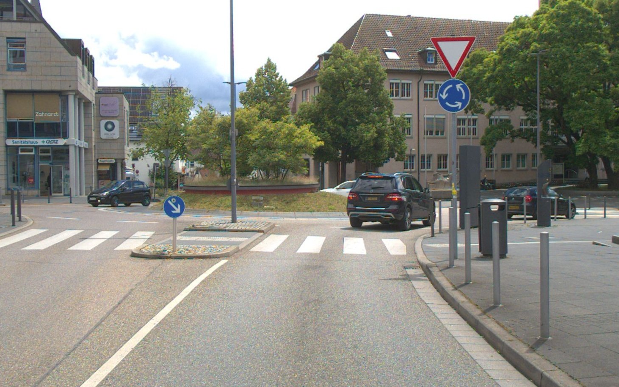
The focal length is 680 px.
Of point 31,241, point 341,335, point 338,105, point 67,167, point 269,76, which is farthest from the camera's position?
point 269,76

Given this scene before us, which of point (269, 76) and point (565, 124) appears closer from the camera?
point (565, 124)

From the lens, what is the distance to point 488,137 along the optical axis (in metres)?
58.9

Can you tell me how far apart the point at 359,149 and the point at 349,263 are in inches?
1706

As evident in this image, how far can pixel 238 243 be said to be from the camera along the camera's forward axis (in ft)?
51.8

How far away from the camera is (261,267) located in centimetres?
1187

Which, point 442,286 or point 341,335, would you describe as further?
point 442,286

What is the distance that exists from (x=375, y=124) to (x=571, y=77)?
48.9 feet

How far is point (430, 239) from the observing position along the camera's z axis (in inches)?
707

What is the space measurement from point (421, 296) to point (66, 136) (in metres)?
42.4

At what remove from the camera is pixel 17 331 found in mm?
6981

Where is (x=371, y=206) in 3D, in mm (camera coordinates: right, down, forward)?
(1947, 389, 21433)

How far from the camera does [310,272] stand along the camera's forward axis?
1138 cm

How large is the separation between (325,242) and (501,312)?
950cm

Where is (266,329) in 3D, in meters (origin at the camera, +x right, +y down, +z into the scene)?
(-0.46, 1.37, 7.22)

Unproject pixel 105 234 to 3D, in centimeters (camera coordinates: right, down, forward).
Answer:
(-548, 105, 1820)

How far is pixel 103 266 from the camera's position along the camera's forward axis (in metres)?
11.8

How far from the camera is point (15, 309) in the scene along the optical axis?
821 centimetres

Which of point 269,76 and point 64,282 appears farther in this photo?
point 269,76

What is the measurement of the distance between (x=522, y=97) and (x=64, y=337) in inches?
2246

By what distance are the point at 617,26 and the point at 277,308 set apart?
51.1 m

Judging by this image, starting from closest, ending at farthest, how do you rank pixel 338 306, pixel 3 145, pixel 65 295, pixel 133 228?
1. pixel 338 306
2. pixel 65 295
3. pixel 133 228
4. pixel 3 145

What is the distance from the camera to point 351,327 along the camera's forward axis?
732 centimetres
